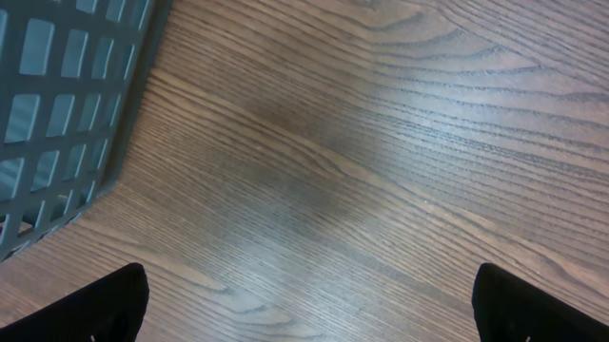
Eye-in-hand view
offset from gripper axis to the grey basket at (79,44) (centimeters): left: 12.2, up: 6.2
